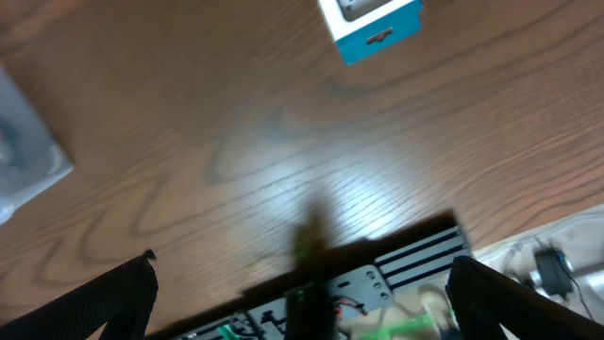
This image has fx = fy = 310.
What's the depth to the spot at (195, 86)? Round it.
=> About 32 cm from the camera.
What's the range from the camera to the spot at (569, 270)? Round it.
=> Looks like 36 cm.
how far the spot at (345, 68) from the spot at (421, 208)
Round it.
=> Estimated: 18 cm.
